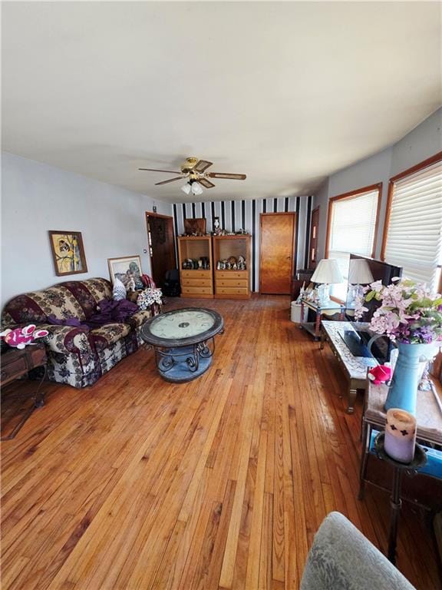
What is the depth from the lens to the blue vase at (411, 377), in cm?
116.9
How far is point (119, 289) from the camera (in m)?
3.611
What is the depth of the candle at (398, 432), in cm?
86.6
